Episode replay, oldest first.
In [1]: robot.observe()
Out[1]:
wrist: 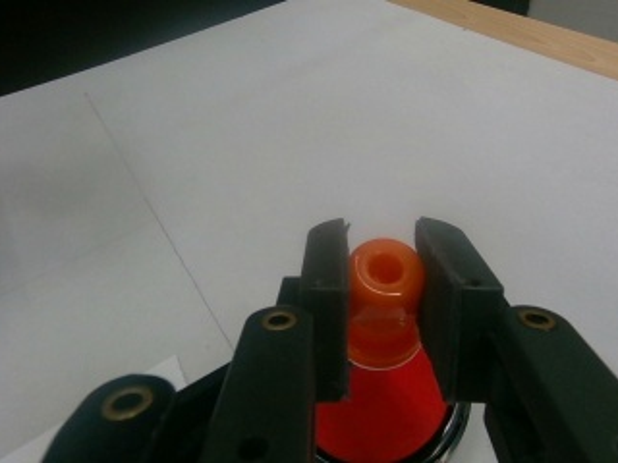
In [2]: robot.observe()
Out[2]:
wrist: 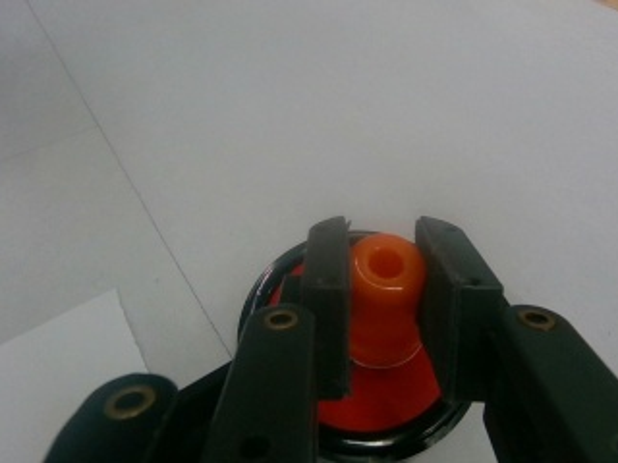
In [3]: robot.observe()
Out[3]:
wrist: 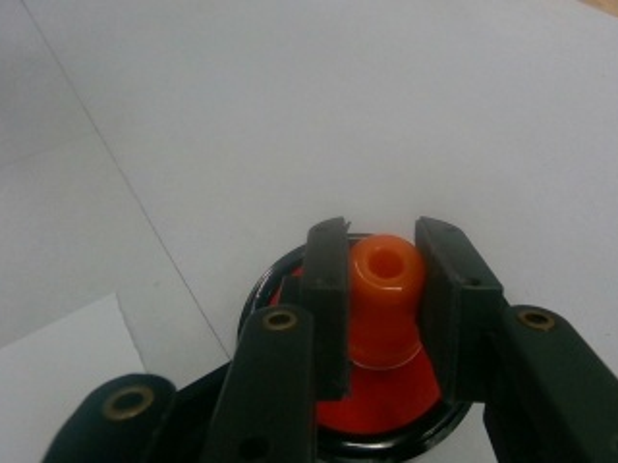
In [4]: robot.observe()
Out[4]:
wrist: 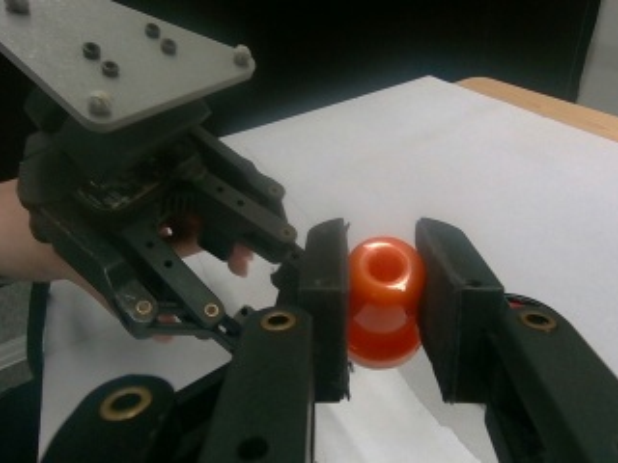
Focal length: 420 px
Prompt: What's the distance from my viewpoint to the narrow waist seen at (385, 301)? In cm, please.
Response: Around 8.9 centimeters

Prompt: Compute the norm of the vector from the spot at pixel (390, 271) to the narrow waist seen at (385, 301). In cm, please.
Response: Around 0.8 centimeters

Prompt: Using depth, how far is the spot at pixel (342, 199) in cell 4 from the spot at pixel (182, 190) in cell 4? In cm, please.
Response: Around 20.5 centimeters

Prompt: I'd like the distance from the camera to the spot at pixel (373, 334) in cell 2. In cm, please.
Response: Around 9.1 centimeters

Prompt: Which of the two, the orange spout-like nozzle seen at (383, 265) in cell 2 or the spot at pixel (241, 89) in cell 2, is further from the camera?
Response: The spot at pixel (241, 89) in cell 2

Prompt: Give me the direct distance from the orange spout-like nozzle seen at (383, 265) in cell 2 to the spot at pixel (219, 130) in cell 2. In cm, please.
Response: Around 12.5 centimeters

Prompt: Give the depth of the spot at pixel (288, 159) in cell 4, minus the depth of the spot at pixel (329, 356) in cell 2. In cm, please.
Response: 36.4 centimeters

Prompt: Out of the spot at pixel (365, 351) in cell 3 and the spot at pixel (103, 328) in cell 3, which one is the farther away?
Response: The spot at pixel (103, 328) in cell 3

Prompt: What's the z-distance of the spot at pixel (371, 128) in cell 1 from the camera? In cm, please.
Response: Around 27.2 centimeters

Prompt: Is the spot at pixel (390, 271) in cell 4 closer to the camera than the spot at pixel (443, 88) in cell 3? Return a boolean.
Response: True

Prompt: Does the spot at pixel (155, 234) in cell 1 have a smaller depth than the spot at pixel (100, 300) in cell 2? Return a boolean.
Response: False

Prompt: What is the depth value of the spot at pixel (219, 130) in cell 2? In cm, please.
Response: Around 19.2 centimeters

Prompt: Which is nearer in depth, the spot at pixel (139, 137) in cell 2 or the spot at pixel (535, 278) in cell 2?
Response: The spot at pixel (535, 278) in cell 2

